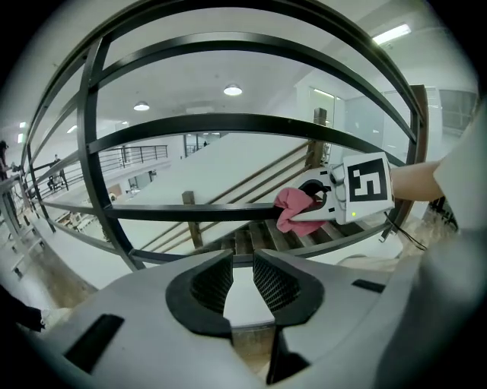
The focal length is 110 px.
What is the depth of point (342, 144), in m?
0.219
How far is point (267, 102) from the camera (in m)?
3.494
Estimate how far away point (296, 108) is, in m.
2.312
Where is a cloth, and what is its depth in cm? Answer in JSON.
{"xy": [293, 210], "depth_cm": 20.7}
